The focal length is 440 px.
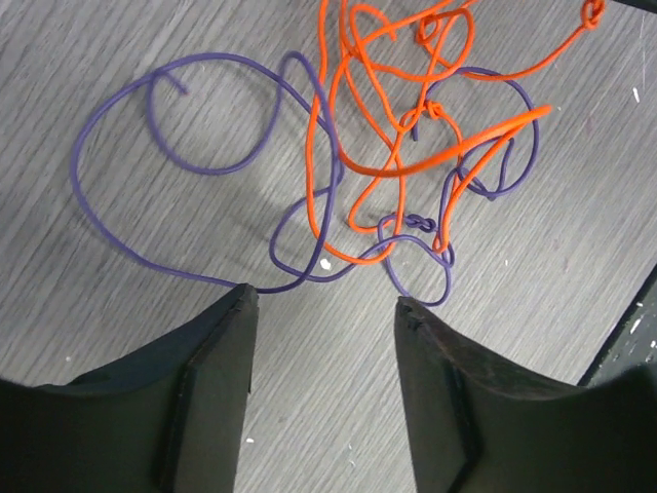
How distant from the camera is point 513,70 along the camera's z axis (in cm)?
19.1

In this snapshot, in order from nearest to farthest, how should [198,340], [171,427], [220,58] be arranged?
1. [171,427]
2. [198,340]
3. [220,58]

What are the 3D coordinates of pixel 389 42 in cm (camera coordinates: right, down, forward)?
(2.3, -7.7, 16.6)

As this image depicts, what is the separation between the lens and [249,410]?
18.1cm

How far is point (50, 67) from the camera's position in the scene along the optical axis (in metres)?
0.13

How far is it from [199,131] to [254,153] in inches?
0.77

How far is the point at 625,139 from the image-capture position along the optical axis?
0.23m

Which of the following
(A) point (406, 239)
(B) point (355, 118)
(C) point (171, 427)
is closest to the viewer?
(C) point (171, 427)

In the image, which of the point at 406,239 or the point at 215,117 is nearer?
the point at 215,117

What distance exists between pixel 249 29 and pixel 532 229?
16.0 cm

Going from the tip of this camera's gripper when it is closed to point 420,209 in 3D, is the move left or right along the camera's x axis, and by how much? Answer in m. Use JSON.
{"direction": "right", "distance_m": 0.041}

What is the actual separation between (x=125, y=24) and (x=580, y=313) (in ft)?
0.85

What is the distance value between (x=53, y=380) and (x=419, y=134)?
16.1 cm

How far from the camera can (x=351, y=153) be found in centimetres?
17.1

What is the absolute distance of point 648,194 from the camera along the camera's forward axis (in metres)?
0.25

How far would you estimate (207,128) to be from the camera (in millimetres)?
149

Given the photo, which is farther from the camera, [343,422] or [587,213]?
[587,213]

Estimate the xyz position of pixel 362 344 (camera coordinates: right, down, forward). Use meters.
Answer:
(0.015, 0.043, 0.195)

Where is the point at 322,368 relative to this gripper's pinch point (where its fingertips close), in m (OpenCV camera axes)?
(-0.001, 0.033, 0.041)

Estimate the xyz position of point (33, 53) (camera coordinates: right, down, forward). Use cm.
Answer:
(-8.4, -5.5, 12.5)

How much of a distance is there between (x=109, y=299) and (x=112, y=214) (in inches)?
1.15

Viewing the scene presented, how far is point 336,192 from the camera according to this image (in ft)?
0.57

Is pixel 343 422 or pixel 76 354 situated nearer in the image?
pixel 76 354

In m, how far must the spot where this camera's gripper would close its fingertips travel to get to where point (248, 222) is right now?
0.04

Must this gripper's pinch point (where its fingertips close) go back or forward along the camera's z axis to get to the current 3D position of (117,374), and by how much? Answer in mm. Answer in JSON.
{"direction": "back", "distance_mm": 74}

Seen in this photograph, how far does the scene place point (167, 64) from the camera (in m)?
0.14

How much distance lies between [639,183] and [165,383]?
0.883ft
